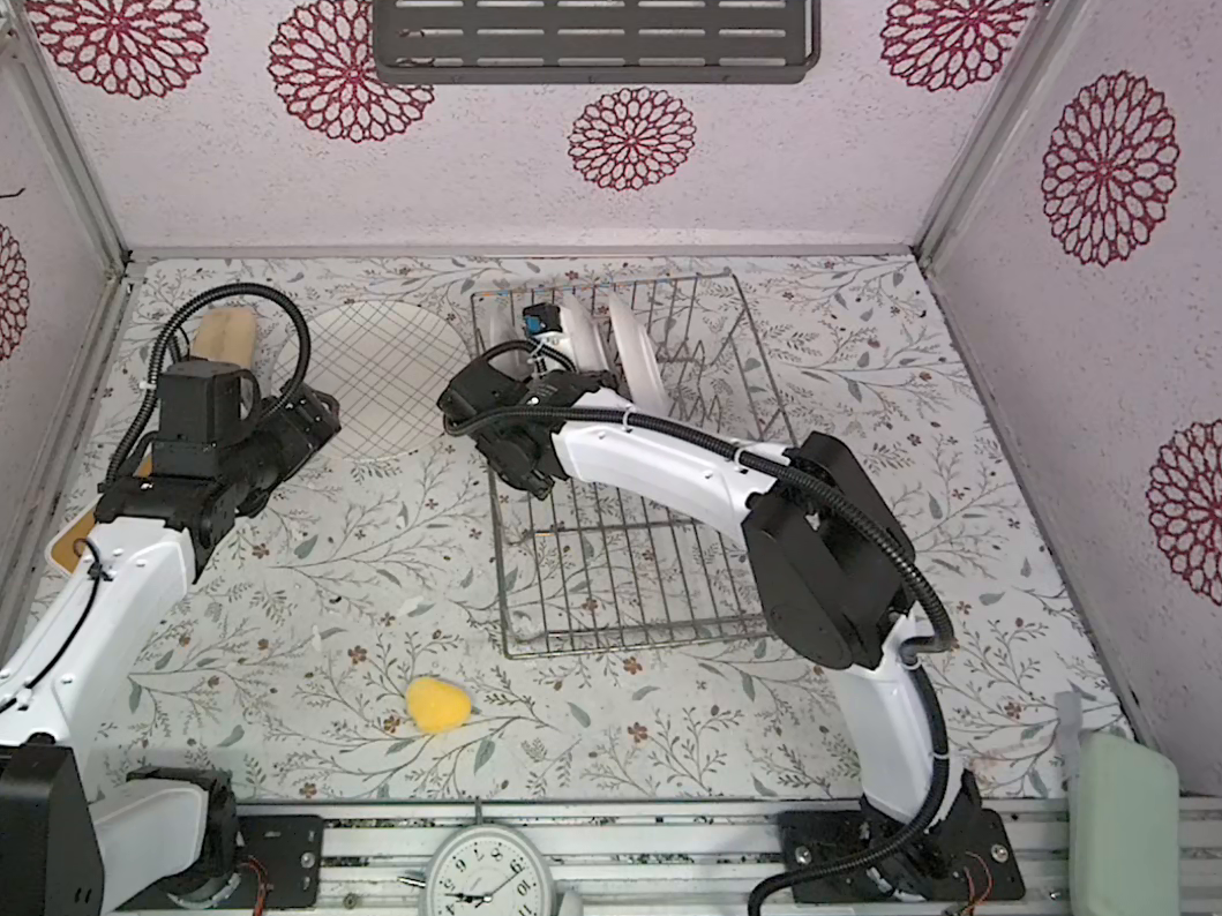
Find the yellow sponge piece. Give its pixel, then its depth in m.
(436, 705), 0.829 m
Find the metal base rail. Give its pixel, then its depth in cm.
(631, 875), 75.7 cm
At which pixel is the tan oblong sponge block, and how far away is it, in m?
(225, 335), 1.089 m
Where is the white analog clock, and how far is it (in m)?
(485, 888), 0.714 m
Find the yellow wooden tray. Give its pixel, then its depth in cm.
(62, 548), 89.2 cm
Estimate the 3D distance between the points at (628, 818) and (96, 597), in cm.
54.4
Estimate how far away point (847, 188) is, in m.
1.213
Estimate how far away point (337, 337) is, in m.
1.142
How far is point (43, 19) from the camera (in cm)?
99.0
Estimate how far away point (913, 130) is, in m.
1.135
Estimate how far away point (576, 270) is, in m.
1.216
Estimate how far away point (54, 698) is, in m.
0.449
